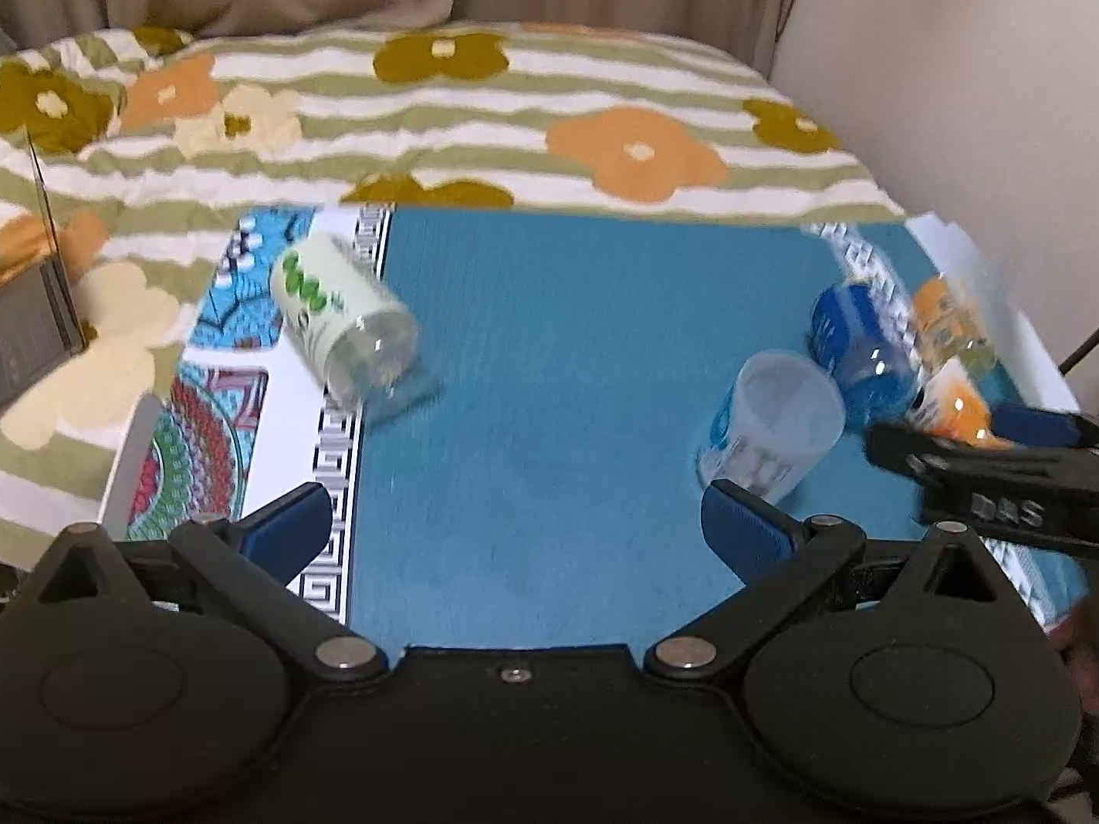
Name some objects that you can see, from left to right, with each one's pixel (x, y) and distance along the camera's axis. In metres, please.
- translucent plastic cup: [782, 413], 0.280 m
- blue bottle: [856, 336], 0.327 m
- clear orange bottle: [949, 325], 0.355 m

